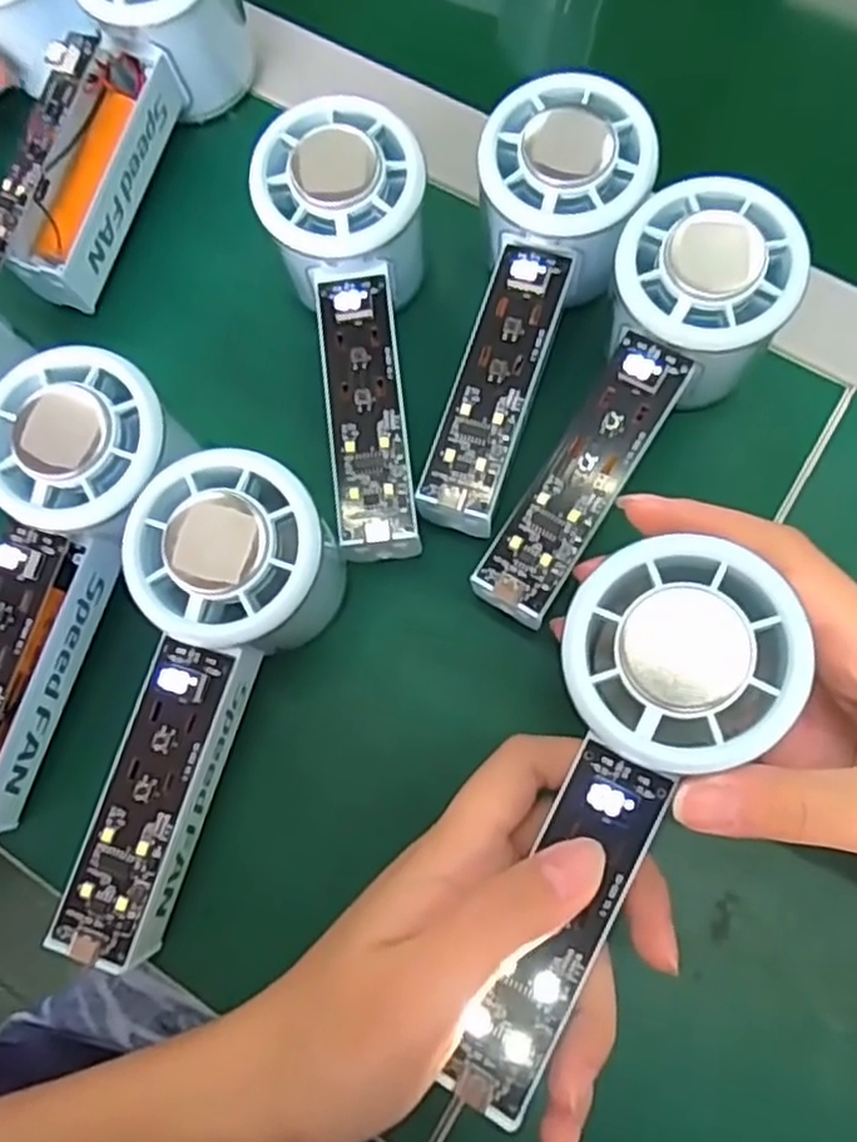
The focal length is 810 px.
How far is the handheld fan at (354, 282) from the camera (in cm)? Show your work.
Opposite edges: (323, 97), (400, 558)
Physical size ≈ 16.6 cm
Size in the image = sqrt((400 - 323)^2 + (558 - 97)^2) = 467 px
Distance from the camera = focal length * physical size / size in the image = 810 * 16.6 / 467 = 28.8 cm
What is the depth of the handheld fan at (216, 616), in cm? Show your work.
Opposite edges: (229, 450), (126, 971)
Physical size ≈ 16.5 cm
Size in the image = sqrt((229 - 126)^2 + (971 - 450)^2) = 531 px
Distance from the camera = focal length * physical size / size in the image = 810 * 16.5 / 531 = 25.2 cm
